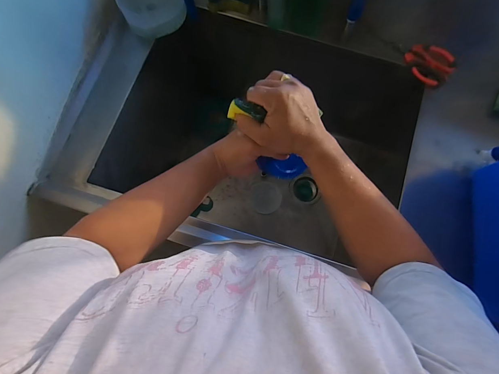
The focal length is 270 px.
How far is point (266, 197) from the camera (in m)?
0.911
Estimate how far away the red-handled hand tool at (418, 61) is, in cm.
59.3
